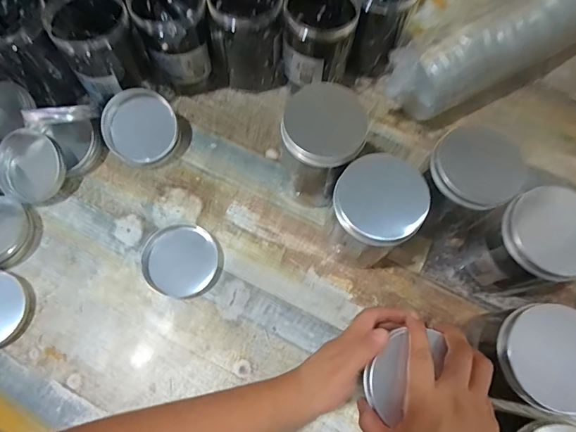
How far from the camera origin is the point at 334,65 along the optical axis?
55.5 centimetres

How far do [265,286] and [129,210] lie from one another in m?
0.216

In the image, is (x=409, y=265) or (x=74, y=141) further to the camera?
(x=74, y=141)

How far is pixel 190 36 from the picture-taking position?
1.697 ft

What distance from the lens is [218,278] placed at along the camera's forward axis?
0.525 metres

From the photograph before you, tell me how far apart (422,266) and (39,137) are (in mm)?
544

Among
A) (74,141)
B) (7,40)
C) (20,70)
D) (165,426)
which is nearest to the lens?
(165,426)

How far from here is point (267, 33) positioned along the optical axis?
0.545 m

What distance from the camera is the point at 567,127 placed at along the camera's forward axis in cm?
60.9

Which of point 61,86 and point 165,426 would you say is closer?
point 165,426

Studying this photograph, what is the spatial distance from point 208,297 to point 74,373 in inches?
6.98

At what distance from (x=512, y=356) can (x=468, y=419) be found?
119 millimetres

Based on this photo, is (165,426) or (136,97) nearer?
(165,426)

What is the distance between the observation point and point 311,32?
1.686ft

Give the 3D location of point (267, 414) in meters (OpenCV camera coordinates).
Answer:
(-0.016, 0.163, 0.329)

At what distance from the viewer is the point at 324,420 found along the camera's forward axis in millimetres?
474

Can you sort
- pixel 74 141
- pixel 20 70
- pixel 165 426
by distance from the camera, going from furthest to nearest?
pixel 74 141
pixel 20 70
pixel 165 426

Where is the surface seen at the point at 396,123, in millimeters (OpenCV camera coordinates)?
(163, -140, 606)

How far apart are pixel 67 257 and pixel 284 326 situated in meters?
0.298

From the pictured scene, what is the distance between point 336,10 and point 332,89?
0.133 meters

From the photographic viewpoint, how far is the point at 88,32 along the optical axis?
47.4cm

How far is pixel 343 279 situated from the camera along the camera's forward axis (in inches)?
20.86

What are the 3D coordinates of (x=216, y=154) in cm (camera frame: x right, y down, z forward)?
(-10.4, -9.0, 58.3)
